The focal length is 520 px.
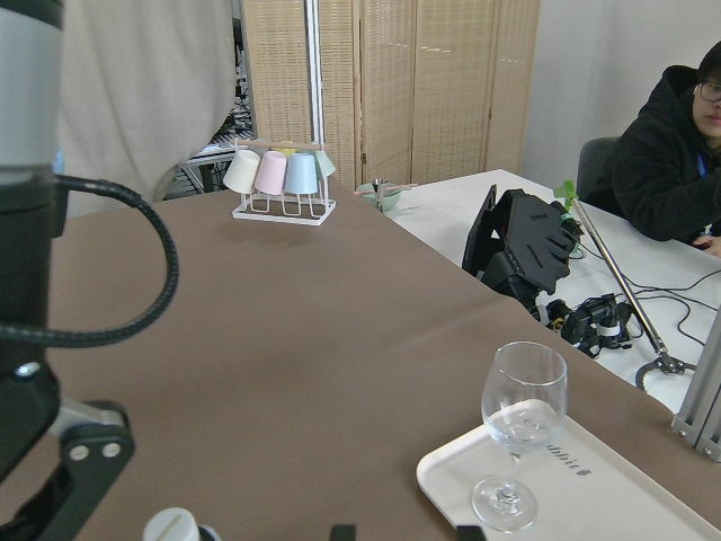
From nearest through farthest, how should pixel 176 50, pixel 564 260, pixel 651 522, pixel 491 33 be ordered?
pixel 651 522, pixel 564 260, pixel 176 50, pixel 491 33

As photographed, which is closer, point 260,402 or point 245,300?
point 260,402

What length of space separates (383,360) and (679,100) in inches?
44.52

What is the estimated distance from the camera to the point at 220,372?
772mm

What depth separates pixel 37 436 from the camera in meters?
0.171

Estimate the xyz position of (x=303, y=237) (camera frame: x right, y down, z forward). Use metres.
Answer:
(-0.131, -0.071, 1.174)

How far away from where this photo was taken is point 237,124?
2.172 m

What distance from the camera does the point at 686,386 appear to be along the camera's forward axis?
86.1cm

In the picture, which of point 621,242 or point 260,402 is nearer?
point 260,402

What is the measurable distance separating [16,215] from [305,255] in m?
0.957

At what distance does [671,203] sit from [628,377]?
24.89 inches

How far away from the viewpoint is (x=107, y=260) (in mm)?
1093

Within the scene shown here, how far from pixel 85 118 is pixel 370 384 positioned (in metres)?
1.521

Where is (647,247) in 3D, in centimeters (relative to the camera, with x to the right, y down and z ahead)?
(72.5, -5.5, 132.3)

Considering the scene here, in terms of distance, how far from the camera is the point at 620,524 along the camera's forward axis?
0.543 m

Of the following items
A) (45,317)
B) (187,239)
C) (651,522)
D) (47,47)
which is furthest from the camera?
(187,239)

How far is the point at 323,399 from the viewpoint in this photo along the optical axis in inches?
28.37

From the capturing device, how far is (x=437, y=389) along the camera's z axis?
0.731 m

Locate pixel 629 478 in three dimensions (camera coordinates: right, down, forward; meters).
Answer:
(0.304, 0.239, 0.592)

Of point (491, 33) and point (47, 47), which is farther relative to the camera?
point (491, 33)

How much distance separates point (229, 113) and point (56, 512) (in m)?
2.008

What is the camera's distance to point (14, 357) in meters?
0.153

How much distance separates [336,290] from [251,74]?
3.924 ft
